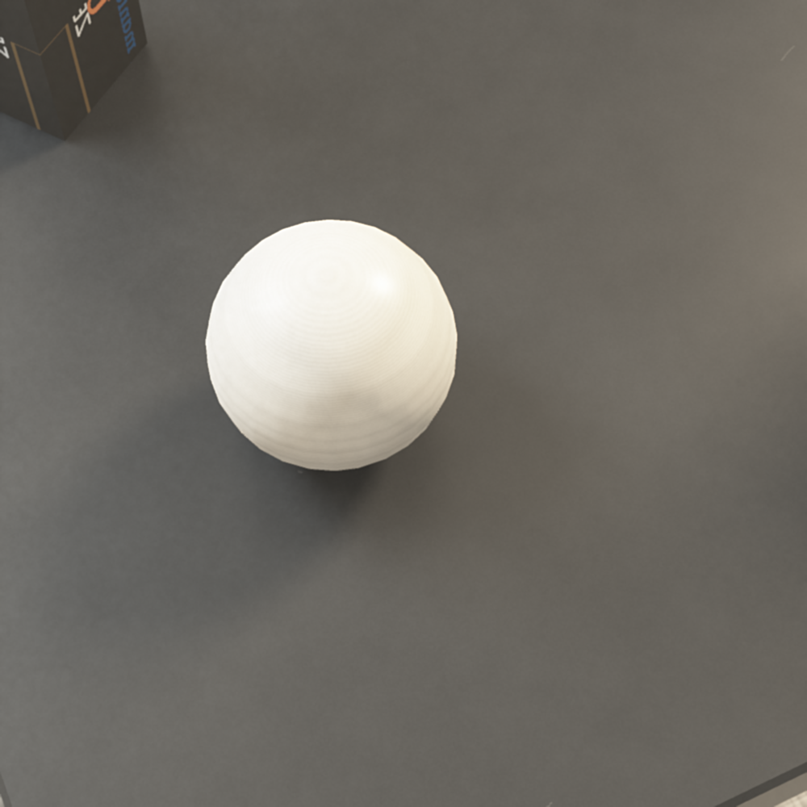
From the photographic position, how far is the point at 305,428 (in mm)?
397

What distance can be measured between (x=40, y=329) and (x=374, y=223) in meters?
0.105

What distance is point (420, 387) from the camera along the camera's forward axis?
0.401 meters

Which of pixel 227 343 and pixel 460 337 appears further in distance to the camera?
pixel 460 337

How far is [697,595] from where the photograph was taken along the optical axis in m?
0.422

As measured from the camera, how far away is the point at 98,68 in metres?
0.498

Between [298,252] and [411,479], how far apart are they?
77mm

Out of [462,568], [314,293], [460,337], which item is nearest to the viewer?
[314,293]

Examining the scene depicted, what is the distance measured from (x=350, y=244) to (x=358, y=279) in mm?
12

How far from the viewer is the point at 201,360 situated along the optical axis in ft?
1.504

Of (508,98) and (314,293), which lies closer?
(314,293)

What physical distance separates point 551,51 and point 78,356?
186mm

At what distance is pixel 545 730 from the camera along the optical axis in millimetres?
403

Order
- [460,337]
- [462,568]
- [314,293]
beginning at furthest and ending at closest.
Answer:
1. [460,337]
2. [462,568]
3. [314,293]

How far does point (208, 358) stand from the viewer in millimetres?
413

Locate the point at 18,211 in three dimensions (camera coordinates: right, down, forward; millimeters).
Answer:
(-119, -59, 485)

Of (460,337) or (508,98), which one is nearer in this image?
(460,337)

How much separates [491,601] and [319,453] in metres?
0.062

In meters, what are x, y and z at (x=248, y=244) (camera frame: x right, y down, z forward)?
(-0.047, -0.048, 0.479)

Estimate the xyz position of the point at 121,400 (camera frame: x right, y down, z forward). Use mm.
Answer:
(-81, -1, 452)

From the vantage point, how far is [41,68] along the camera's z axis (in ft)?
1.543

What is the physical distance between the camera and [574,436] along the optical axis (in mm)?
446

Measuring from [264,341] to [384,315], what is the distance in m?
0.031
